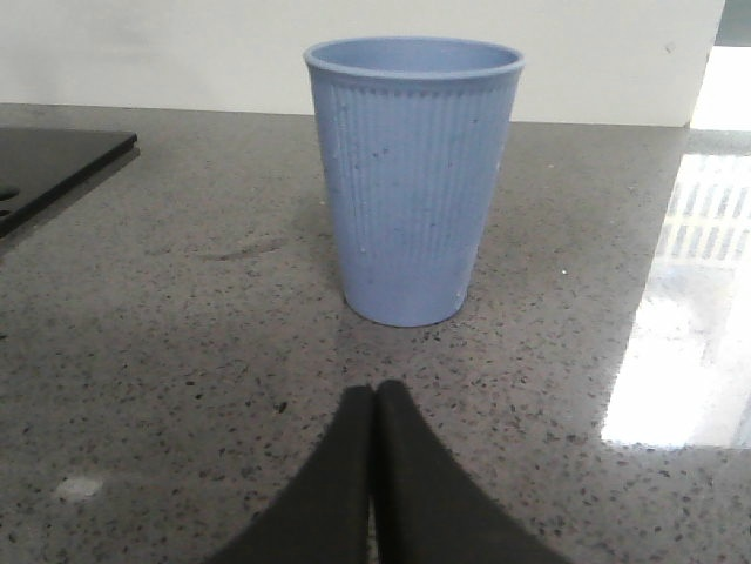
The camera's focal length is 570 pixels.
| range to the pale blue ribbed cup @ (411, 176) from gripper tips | 0.11 meters |
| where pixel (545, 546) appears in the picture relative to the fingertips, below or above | below |
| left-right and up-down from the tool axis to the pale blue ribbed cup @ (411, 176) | 0.01 meters to the right; 0.03 meters up |
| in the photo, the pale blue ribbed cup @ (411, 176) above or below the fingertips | above |
